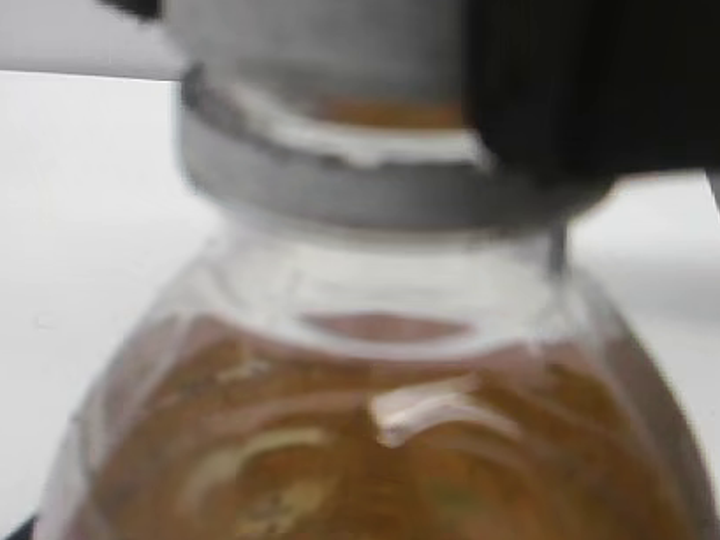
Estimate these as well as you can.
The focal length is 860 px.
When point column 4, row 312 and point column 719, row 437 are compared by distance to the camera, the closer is point column 719, row 437.
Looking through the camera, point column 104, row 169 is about 19.6 inches away.
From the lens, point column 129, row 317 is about 14.7 inches away.
